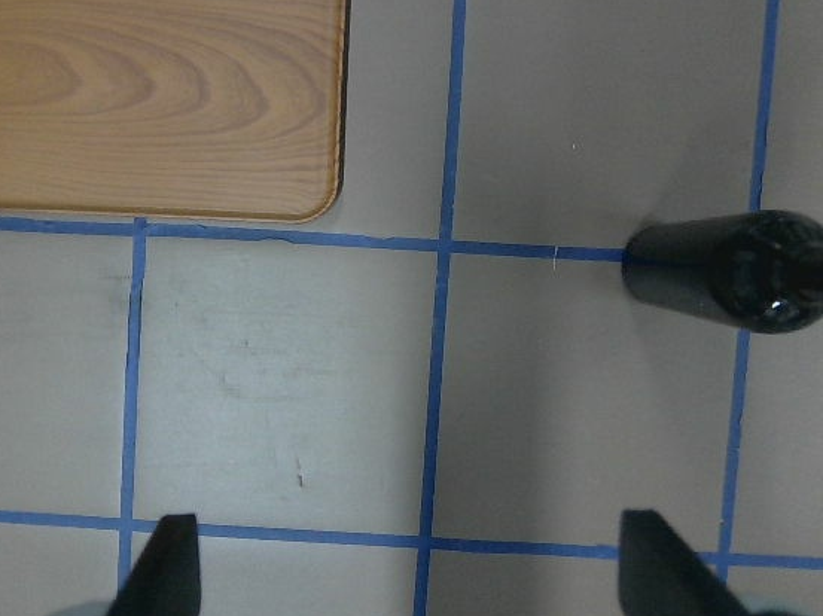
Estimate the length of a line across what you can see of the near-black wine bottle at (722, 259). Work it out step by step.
Actual size ≈ 6.3 cm
Edge pixels: (722, 217), (722, 322)
Apparent size = 322 - 217 = 105 px
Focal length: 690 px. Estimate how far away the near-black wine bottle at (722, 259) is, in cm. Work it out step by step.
Depth = focal length · actual size / apparent size = 690 · 6.3 / 105 = 41.4 cm
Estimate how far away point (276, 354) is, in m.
0.546
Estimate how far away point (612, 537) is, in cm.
55.1
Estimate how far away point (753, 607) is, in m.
0.552
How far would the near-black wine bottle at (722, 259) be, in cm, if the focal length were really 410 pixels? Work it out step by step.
Depth = focal length · actual size / apparent size = 410 · 6.3 / 105 = 24.6 cm
